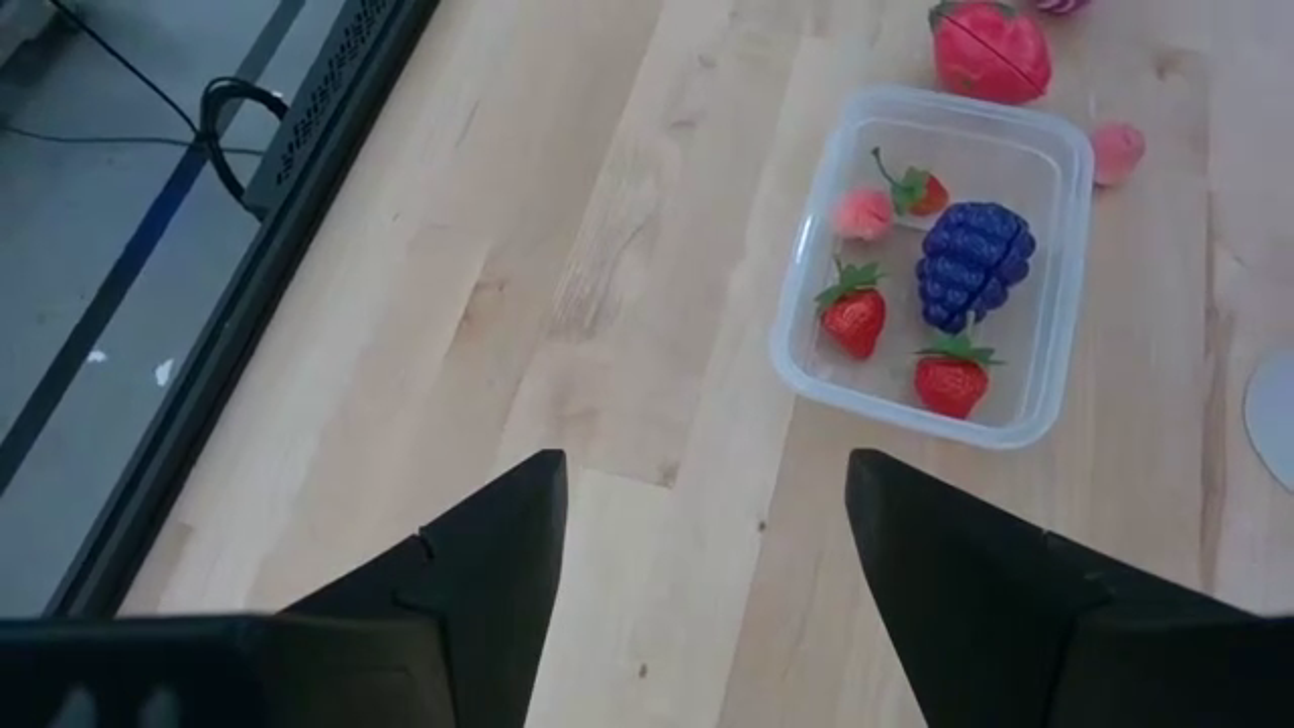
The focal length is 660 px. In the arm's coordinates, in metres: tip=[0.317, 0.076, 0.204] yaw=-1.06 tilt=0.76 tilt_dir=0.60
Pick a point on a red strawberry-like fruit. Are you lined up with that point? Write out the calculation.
Red strawberry-like fruit: at (852, 302)
Going straight down, the gripper lands at: (715, 595)
Gap right in the picture ≈ 0.072 m
Gap up in the picture ≈ 0.132 m
Picture right, in the arm's axes = (cos(yaw), sin(yaw)) = (cos(-1.06), sin(-1.06)) = (0.489, -0.872)
Picture up, in the arm's axes = (-sin(yaw), cos(yaw)) = (0.872, 0.489)
Move = gap right × picture right + gap up × picture up = 0.072 × (0.489, -0.872) + 0.132 × (0.872, 0.489) = (0.150, 0.002) m
Target = tip + move = (0.317, 0.076) + (0.150, 0.002) = (0.467, 0.078) m
Length of the move = √(0.150² + 0.002²) = 0.150 m
Lined up (within 0.02 m)? 0.150 ≥ 0.02, so no
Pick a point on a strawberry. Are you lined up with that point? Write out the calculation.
Strawberry: at (951, 381)
Going straight down, the gripper lands at: (715, 595)
Gap right in the picture ≈ 0.111 m
Gap up in the picture ≈ 0.088 m
Picture right, in the arm's axes = (cos(yaw), sin(yaw)) = (cos(-1.06), sin(-1.06)) = (0.489, -0.872)
Picture up, in the arm's axes = (-sin(yaw), cos(yaw)) = (0.872, 0.489)
Move = gap right × picture right + gap up × picture up = 0.111 × (0.489, -0.872) + 0.088 × (0.872, 0.489) = (0.131, -0.054) m
Target = tip + move = (0.317, 0.076) + (0.131, -0.054) = (0.448, 0.022) m
Length of the move = √(0.131² + (-0.054)²) = 0.142 m
Lined up (within 0.02 m)? 0.142 ≥ 0.02, so no
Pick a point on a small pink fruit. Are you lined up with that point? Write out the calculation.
Small pink fruit: at (1117, 140)
Going straight down, the gripper lands at: (715, 595)
Gap right in the picture ≈ 0.220 m
Gap up in the picture ≈ 0.221 m
Picture right, in the arm's axes = (cos(yaw), sin(yaw)) = (cos(-1.06), sin(-1.06)) = (0.489, -0.872)
Picture up, in the arm's axes = (-sin(yaw), cos(yaw)) = (0.872, 0.489)
Move = gap right × picture right + gap up × picture up = 0.220 × (0.489, -0.872) + 0.221 × (0.872, 0.489) = (0.300, -0.084) m
Target = tip + move = (0.317, 0.076) + (0.300, -0.084) = (0.617, -0.008) m
Length of the move = √(0.300² + (-0.084)²) = 0.312 m
Lined up (within 0.02 m)? 0.312 ≥ 0.02, so no
